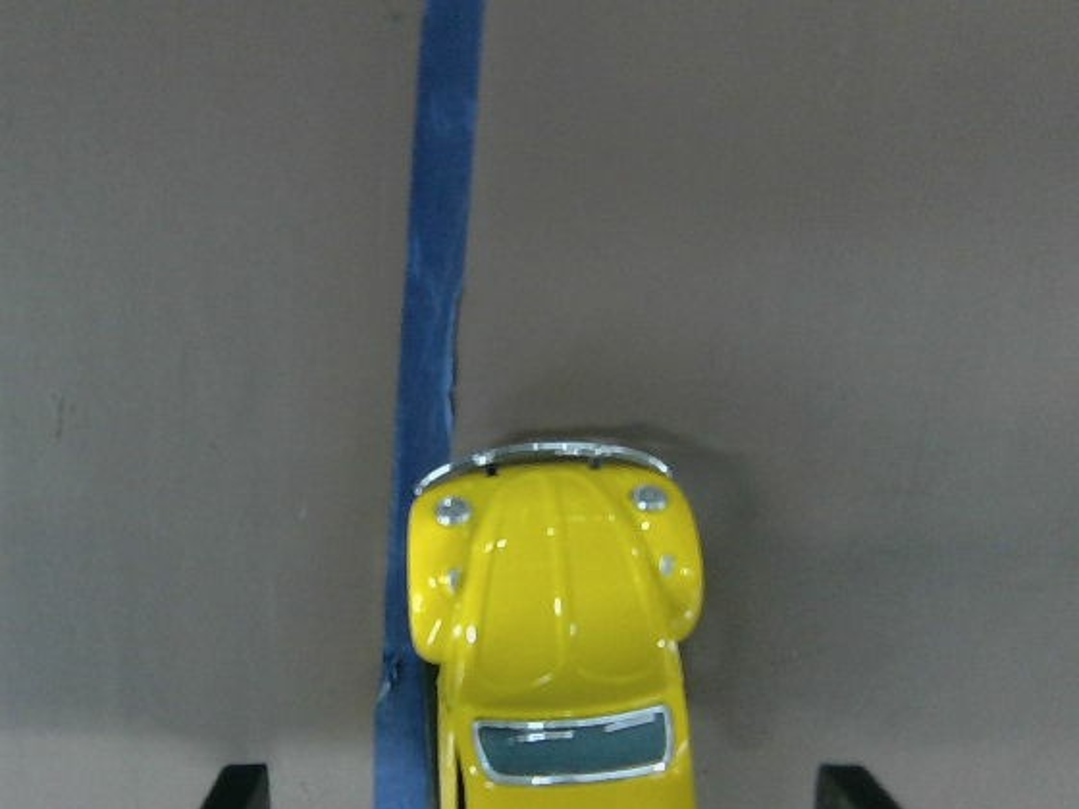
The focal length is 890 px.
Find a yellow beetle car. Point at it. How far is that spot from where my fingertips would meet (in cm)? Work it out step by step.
Where the fingertips would meet: pixel (536, 785), depth ≈ 16.0 cm
Yellow beetle car: pixel (553, 557), depth ≈ 13.4 cm
Forward = object depth - fingertip depth = 13.4 - 16.0 = -2.6 cm
Right of the fingertips ≈ 0.1 cm
Down from the fingertips ≈ -4.4 cm
Total distance = sqrt(forward^2 + right^2 + down^2) = sqrt((-2.6)^2 + 0.1^2 + (-4.4)^2) = 5.1 cm
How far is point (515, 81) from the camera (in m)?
0.147
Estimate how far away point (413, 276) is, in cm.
15.2
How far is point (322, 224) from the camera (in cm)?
15.0
